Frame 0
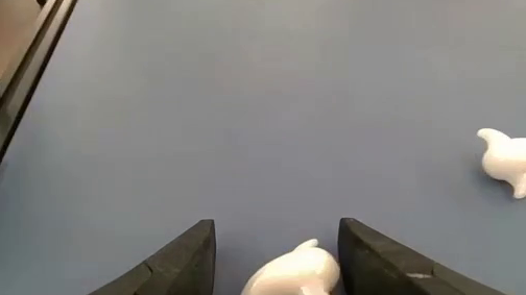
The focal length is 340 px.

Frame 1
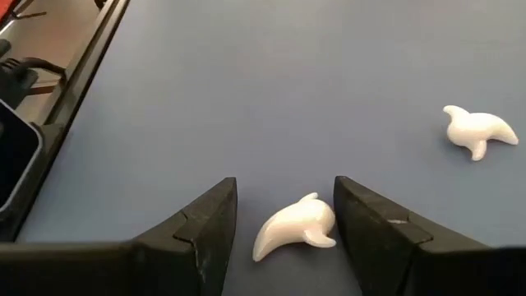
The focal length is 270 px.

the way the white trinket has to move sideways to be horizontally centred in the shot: left.
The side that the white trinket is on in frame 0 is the right.
